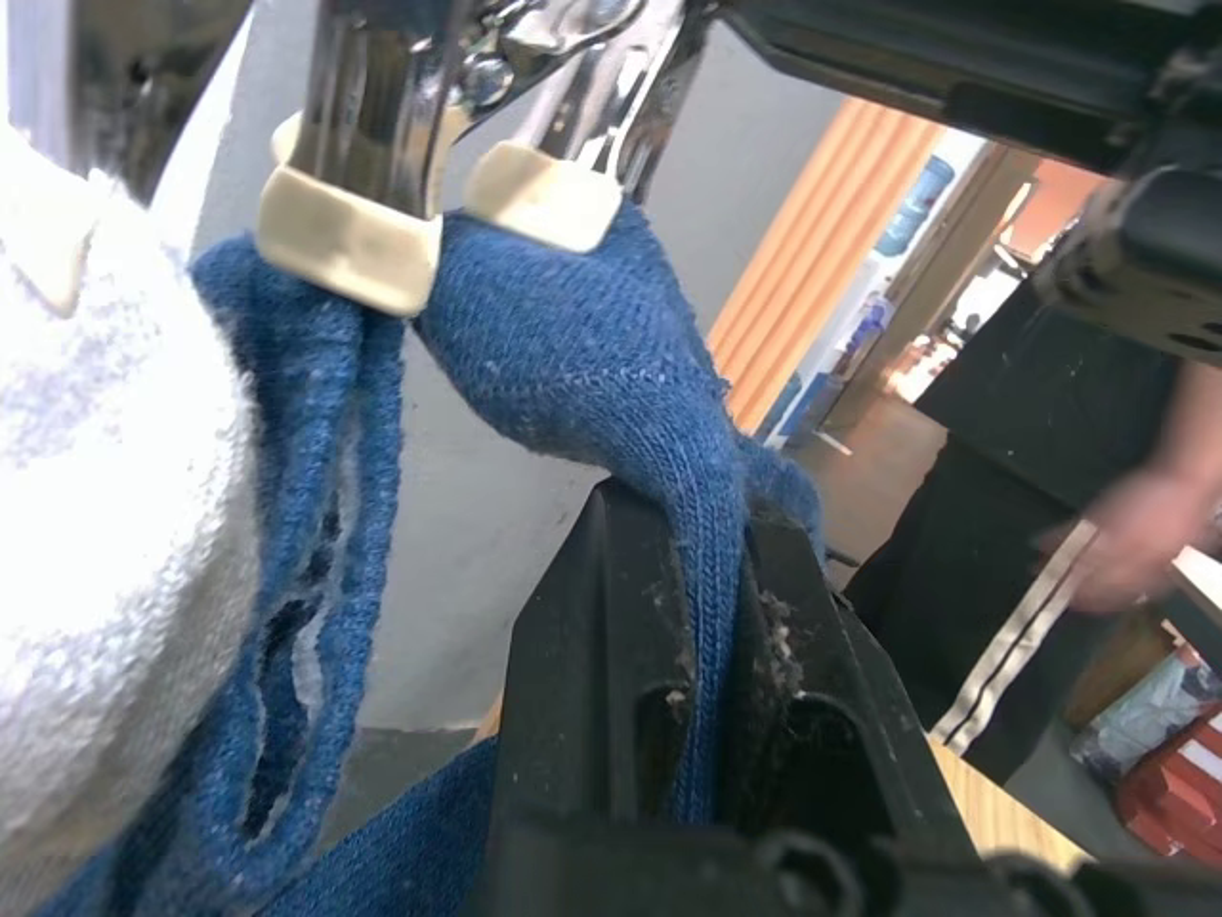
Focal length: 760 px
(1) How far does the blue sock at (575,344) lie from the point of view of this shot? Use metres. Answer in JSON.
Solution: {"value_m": 0.081}
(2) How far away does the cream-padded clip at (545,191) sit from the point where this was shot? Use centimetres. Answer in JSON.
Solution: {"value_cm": 9.0}
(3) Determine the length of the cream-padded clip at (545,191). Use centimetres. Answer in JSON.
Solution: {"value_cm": 1.8}
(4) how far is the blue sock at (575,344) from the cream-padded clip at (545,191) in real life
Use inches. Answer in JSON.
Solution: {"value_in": 0.9}
